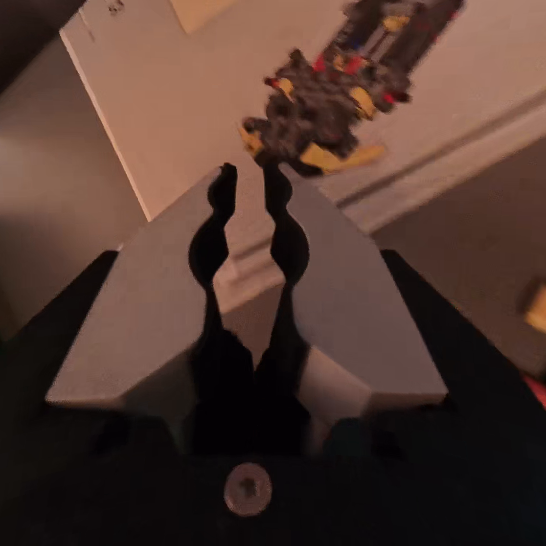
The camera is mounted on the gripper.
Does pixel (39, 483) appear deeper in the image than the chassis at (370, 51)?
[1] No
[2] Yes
[1]
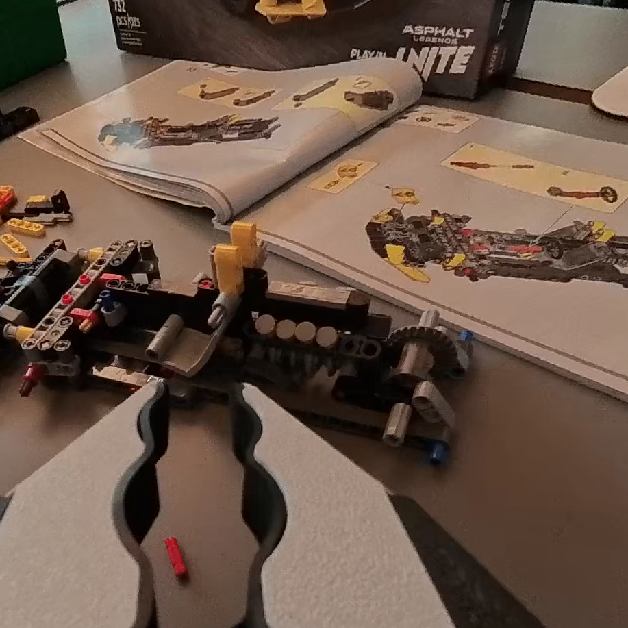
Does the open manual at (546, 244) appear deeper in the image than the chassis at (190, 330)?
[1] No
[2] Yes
[2]
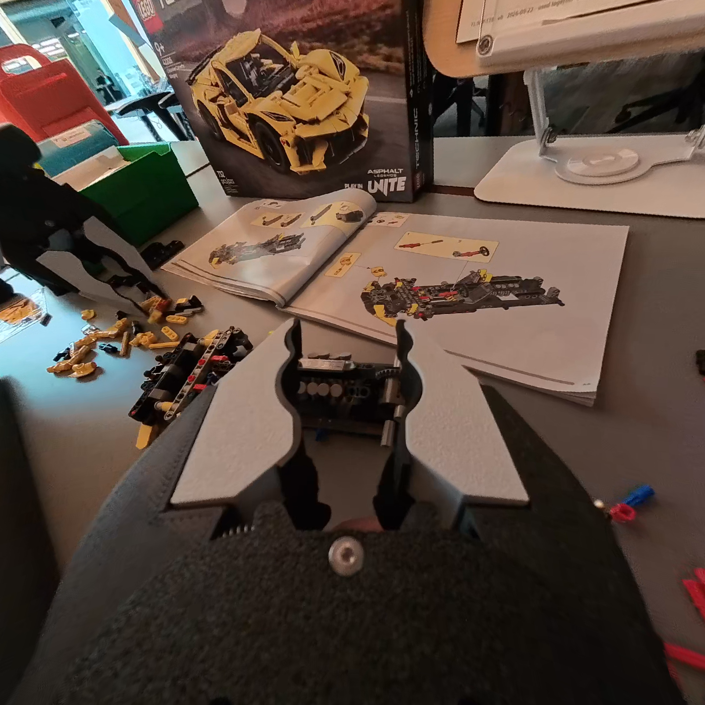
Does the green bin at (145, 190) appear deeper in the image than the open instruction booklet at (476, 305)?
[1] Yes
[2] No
[1]
